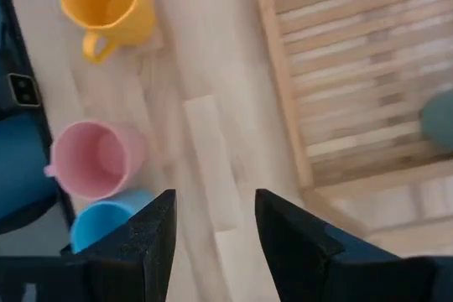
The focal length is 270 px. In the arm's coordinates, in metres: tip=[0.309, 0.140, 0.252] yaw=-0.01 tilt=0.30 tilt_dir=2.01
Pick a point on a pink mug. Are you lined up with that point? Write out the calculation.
Pink mug: at (95, 159)
Going straight down, the gripper lands at: (227, 151)
Offset right in the picture ≈ -0.180 m
Offset up in the picture ≈ -0.014 m
Picture right, in the arm's axes = (cos(yaw), sin(yaw)) = (cos(-0.01), sin(-0.01)) = (1.000, -0.010)
Picture up, in the arm's axes = (-sin(yaw), cos(yaw)) = (0.010, 1.000)
Move = offset right × picture right + offset up × picture up = -0.180 × (1.000, -0.010) + (-0.014) × (0.010, 1.000) = (-0.180, -0.012) m
New position = tip + move = (0.309, 0.140) + (-0.180, -0.012) = (0.129, 0.128) m
Distance to move = √((-0.180)² + (-0.012)²) = 0.180 m
Lined up (within 0.02 m)? 0.180 ≥ 0.02, so no
